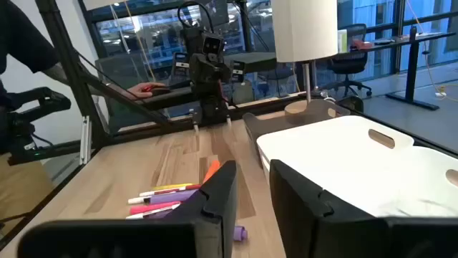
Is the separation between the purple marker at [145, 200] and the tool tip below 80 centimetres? Yes.
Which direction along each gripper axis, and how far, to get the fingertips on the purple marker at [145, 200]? Left: 16.9 centimetres, down: 21.0 centimetres, forward: 24.9 centimetres.
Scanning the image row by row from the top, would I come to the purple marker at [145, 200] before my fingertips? No.
